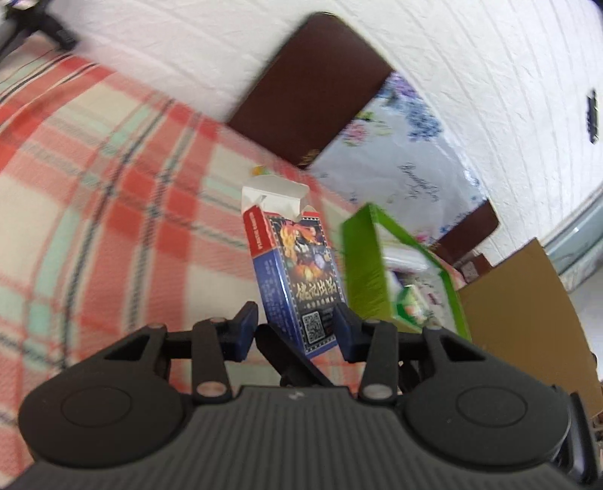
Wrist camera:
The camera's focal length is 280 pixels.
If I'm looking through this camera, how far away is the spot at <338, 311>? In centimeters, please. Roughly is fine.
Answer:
13 centimeters
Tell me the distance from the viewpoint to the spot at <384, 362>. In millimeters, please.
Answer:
71 millimeters
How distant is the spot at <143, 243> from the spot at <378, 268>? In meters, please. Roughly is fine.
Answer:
0.26 meters
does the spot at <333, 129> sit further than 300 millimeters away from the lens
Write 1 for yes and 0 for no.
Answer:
1
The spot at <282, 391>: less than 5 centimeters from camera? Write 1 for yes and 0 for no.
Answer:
0
